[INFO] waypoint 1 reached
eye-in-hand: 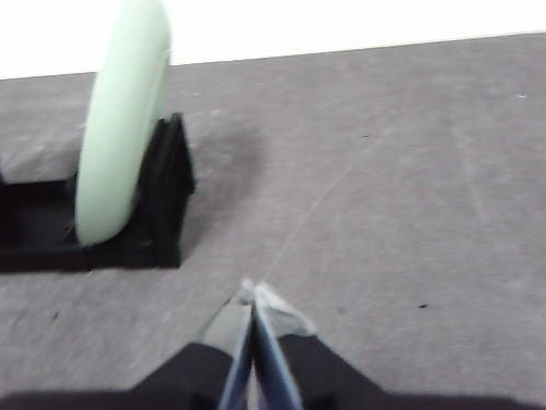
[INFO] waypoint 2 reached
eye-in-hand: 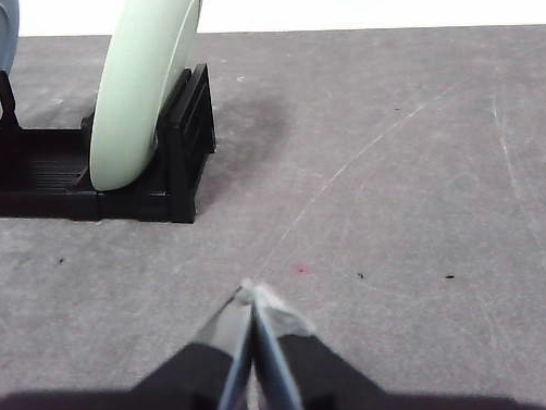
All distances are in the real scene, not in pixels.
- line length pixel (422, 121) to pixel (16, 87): 474 mm.
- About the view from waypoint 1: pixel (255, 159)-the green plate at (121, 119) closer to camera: The green plate at (121, 119).
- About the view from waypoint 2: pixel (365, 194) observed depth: 381 mm.
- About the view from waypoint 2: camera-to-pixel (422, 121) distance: 479 mm.
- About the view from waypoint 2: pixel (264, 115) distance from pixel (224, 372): 435 mm.
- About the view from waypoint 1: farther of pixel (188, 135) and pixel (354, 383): Pixel (188, 135).
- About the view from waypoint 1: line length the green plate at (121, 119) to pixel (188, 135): 280 mm.
